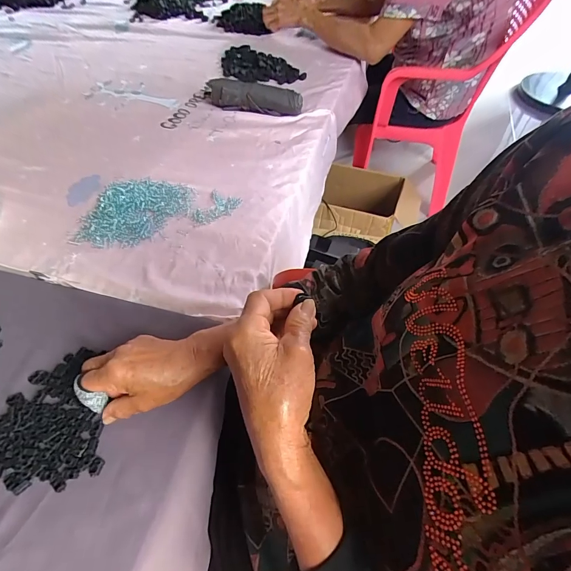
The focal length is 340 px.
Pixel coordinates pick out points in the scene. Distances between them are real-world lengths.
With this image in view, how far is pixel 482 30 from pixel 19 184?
1074 millimetres

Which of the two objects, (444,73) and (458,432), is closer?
(458,432)

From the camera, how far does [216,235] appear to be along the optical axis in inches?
20.98

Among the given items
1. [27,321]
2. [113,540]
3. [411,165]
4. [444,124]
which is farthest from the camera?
[411,165]

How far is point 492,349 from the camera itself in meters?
0.191

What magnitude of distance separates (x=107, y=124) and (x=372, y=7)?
0.911m

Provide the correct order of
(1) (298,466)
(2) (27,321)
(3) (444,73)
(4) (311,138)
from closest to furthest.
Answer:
(1) (298,466) → (2) (27,321) → (4) (311,138) → (3) (444,73)

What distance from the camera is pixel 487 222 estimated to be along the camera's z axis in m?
0.229

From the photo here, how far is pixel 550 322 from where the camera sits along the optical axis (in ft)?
0.558

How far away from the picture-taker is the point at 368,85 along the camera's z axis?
1.025 metres

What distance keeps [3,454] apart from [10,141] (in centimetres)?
67.9

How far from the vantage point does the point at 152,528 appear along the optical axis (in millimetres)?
306

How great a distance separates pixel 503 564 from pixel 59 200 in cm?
73.3

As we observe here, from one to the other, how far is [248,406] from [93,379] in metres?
0.186

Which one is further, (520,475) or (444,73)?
(444,73)

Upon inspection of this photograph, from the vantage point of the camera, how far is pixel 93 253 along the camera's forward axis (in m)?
0.517

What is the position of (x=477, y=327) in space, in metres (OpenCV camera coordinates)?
(0.114, 0.025, 0.205)

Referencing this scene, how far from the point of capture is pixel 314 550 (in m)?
0.221

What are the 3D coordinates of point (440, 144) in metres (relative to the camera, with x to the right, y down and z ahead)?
(0.505, -0.460, 1.121)

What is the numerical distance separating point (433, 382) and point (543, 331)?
6.7 centimetres

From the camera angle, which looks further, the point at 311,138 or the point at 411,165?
the point at 411,165

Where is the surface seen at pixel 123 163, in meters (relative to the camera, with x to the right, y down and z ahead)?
(-0.323, -0.242, 0.686)

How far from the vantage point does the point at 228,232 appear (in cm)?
53.4
